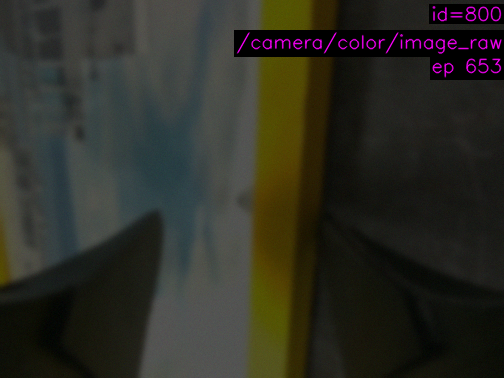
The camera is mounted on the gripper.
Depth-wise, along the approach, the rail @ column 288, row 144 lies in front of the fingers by 1.8 centimetres.
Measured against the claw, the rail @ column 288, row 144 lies right.
